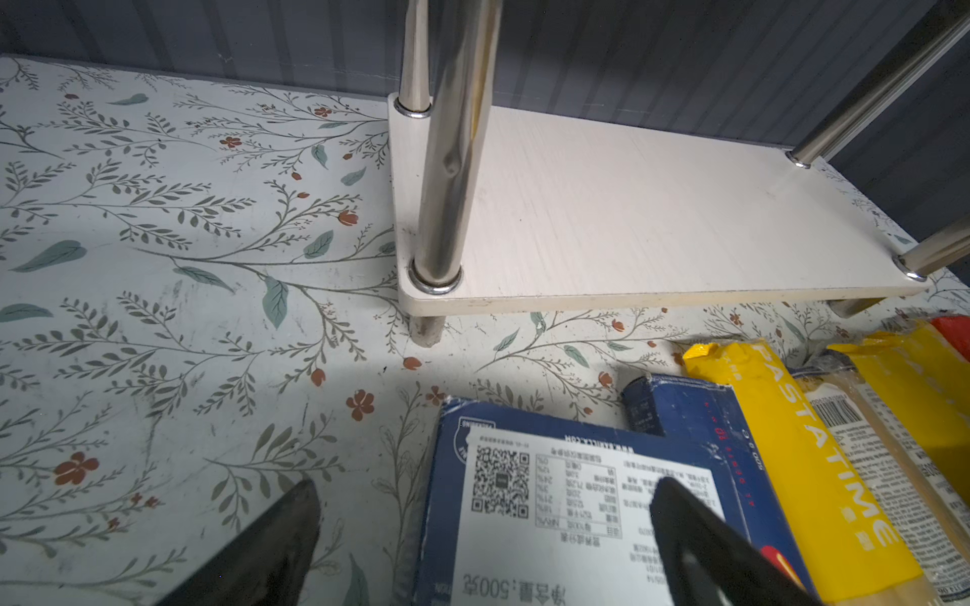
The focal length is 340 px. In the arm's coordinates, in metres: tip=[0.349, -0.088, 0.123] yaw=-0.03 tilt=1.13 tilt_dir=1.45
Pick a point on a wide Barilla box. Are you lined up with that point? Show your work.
Wide Barilla box: at (537, 531)
Where the gripper would land if it went straight down: (461, 519)
Error right in the picture ~ 0.027 m
Error up in the picture ~ -0.003 m
Picture right, in the arm's axes = (cos(yaw), sin(yaw)) = (cos(-0.03), sin(-0.03)) = (1.000, -0.030)
Picture up, in the arm's axes = (-sin(yaw), cos(yaw)) = (0.030, 1.000)
Move = error right * picture right + error up * picture up = 0.027 * (1.000, -0.030) + (-0.003) * (0.030, 1.000) = (0.027, -0.004) m
New position = tip + move = (0.349, -0.088) + (0.027, -0.004) = (0.376, -0.092) m
Length of the move = sqrt(0.027**2 + (-0.004)**2) = 0.027 m
Lined up (within 0.02 m)? 0.027 >= 0.02, so no
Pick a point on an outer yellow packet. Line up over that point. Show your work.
Outer yellow packet: at (857, 556)
Where the gripper would land if it went straight down: (461, 519)
Error right in the picture ~ 0.243 m
Error up in the picture ~ -0.007 m
Picture right, in the arm's axes = (cos(yaw), sin(yaw)) = (cos(-0.03), sin(-0.03)) = (1.000, -0.030)
Picture up, in the arm's axes = (-sin(yaw), cos(yaw)) = (0.030, 1.000)
Move = error right * picture right + error up * picture up = 0.243 * (1.000, -0.030) + (-0.007) * (0.030, 1.000) = (0.243, -0.014) m
New position = tip + move = (0.349, -0.088) + (0.243, -0.014) = (0.592, -0.102) m
Length of the move = sqrt(0.243**2 + (-0.014)**2) = 0.243 m
Lined up before the move (within 0.02 m)? 0.243 >= 0.02, so no
